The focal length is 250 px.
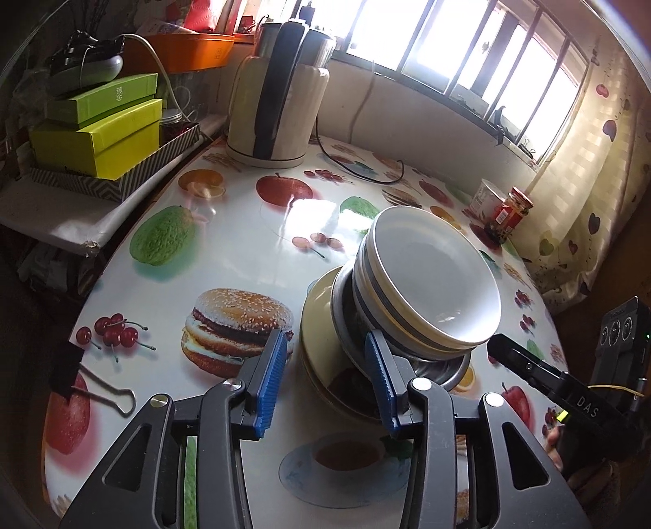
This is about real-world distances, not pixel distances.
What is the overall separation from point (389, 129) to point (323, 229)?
42.2cm

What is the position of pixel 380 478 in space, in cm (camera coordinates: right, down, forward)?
(4.5, 16.3, 14.6)

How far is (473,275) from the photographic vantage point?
17.3 cm

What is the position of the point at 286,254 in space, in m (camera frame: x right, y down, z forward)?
(-0.040, -0.020, 0.264)

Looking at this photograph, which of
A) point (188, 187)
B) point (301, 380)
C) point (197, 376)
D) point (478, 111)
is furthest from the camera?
point (478, 111)

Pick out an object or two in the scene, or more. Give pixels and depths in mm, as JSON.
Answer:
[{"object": "kettle", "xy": [277, 102], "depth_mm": 240}, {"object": "tabletop", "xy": [244, 228], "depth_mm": 270}, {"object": "metal dish", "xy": [444, 366], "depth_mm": 161}, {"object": "jar", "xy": [511, 214], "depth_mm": 423}]

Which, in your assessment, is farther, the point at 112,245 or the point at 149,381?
the point at 112,245

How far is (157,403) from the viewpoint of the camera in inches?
2.43

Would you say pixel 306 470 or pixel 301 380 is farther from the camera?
pixel 301 380

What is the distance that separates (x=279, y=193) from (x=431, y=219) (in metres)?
0.220

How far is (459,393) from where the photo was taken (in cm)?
21.5

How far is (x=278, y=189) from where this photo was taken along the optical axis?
0.337 meters

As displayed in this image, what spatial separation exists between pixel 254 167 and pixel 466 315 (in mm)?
351

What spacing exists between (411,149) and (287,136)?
0.390m

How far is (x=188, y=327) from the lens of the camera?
0.183 meters

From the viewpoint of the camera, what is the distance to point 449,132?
0.525 meters

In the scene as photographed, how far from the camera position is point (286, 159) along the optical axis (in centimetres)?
37.2

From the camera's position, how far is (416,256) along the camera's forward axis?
173 mm
